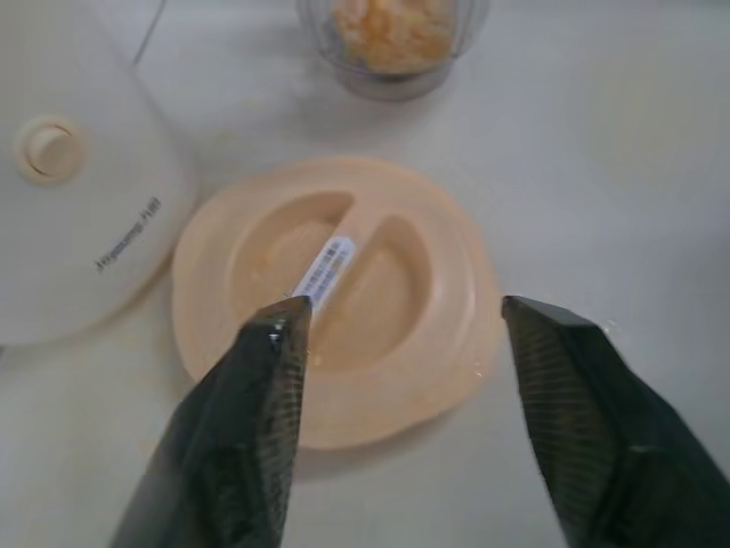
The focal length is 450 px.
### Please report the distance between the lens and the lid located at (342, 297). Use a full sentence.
The depth of the lid located at (342, 297) is 18.2 centimeters.

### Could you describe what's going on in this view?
A rounded peach-coloured piece with two hollows lies on a pale surface, between two dark fingers reaching in from below. To its left is a smooth white object with a cream knob and some dark lettering. At the top edge is a clear container holding something orange and whitish.

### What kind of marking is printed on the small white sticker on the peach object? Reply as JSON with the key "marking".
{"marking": "barcode"}

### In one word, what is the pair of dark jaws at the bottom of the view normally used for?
Grasping

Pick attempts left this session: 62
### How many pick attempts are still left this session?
There are 62 pick attempts left this session.

